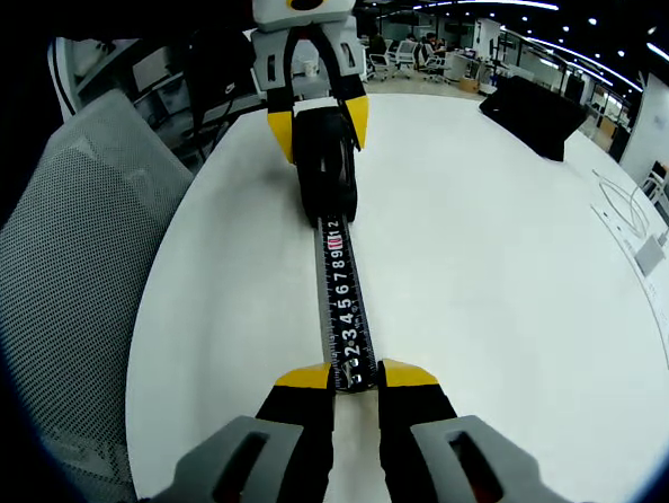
Input: Point [373, 432] — depth?
Output: About 0.102 meters from the camera.
Input: Say how far point [250, 355] is from point [510, 223].
Output: Straight line: 0.250 meters.
Input: I want to know how far point [484, 122] is from the camera.
Output: It's roughly 0.362 meters from the lens.
Input: Range to point [286, 174]?
Output: Estimated at 0.264 meters.
Input: how far away is point [502, 226] from the camera in this shot
Output: Depth: 0.186 meters.
Input: Estimate the camera's range to point [510, 223].
Output: It's 0.187 meters away.
